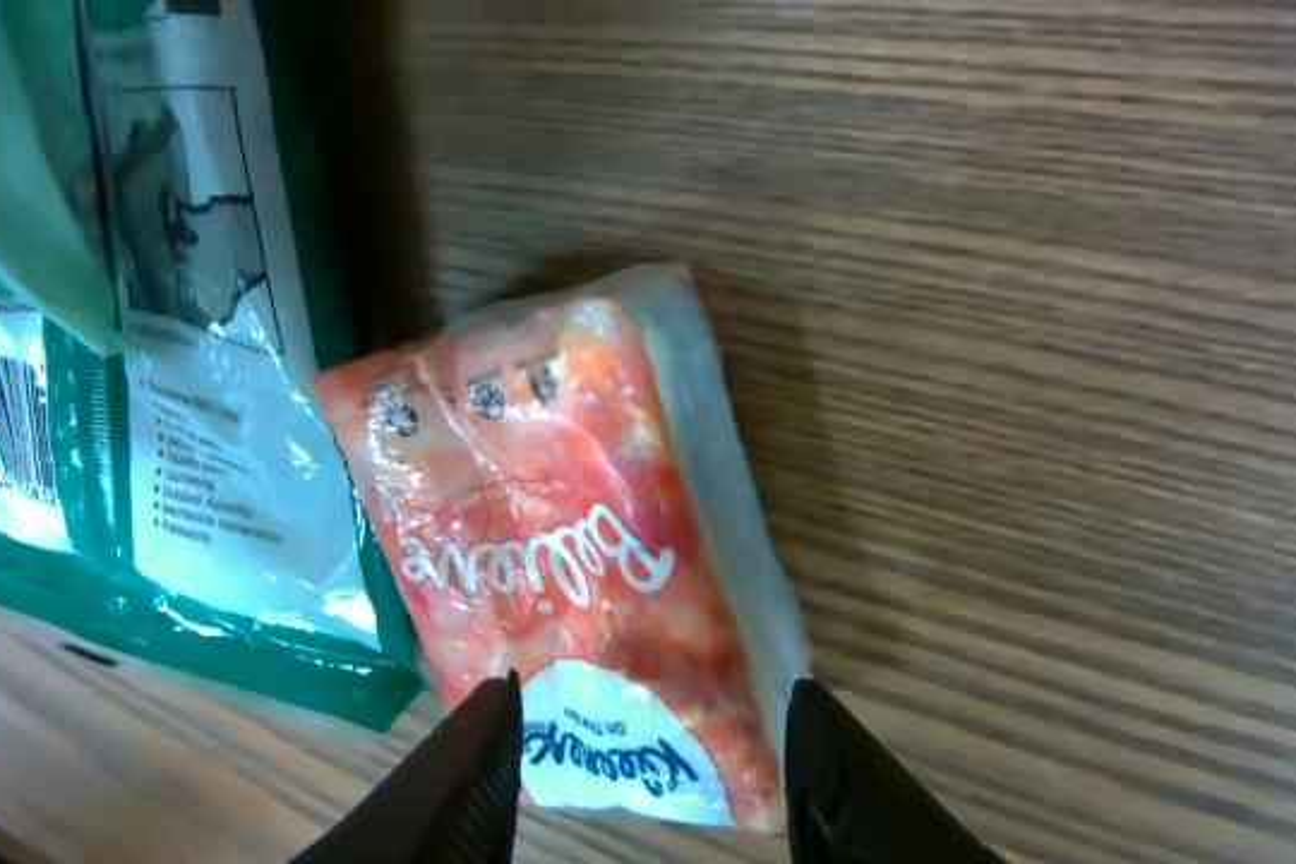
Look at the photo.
The width of the small orange-red sachet at [555, 565] is 5 cm.
The range from the camera to the small orange-red sachet at [555, 565] is 10 cm.
